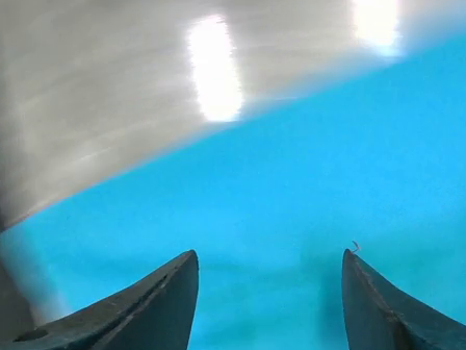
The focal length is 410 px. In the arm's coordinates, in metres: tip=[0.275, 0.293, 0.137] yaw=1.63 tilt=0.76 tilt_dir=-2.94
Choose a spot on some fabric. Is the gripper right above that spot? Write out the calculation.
Fabric: at (456, 160)
Going straight down, the gripper lands at: (299, 218)
Gap right in the picture ≈ 0.091 m
Gap up in the picture ≈ 0.036 m
Picture right, in the arm's axes = (cos(yaw), sin(yaw)) = (cos(1.63), sin(1.63)) = (-0.059, 0.998)
Picture up, in the arm's axes = (-sin(yaw), cos(yaw)) = (-0.998, -0.059)
Move = gap right × picture right + gap up × picture up = 0.091 × (-0.059, 0.998) + 0.036 × (-0.998, -0.059) = (-0.041, 0.089) m
New position = tip + move = (0.275, 0.293) + (-0.041, 0.089) = (0.234, 0.382) m
Distance to move = √((-0.041)² + 0.089²) = 0.098 m
Lined up (within 0.02 m)? 0.098 ≥ 0.02, so no
